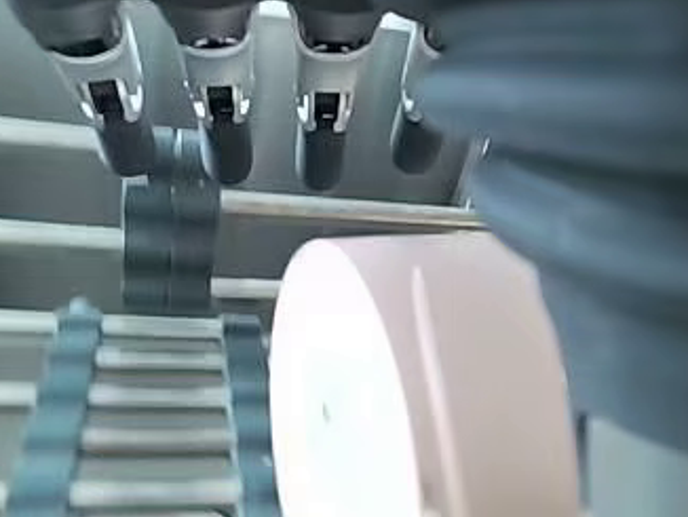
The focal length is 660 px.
Looking at this photo, what's the depth of pixel (345, 395)? (in m) Leave out the unit. Answer: 0.101
How far into the scene is pixel (347, 427), counting from the camera? (in m) Leave out the unit. Answer: 0.101
Checking: how far is pixel (490, 355) from my camera right now? (in m) Leave out the unit. Answer: 0.088
I'm wondering how far pixel (507, 283) is from pixel (490, 355). (in m) Leave out the unit. Answer: 0.014
Estimate how far from the lens pixel (404, 370) is. (in m) Leave out the unit. Answer: 0.084
How long would a straight line from pixel (345, 395) to pixel (193, 161) be? (in m) Leave out the unit. Answer: 0.104
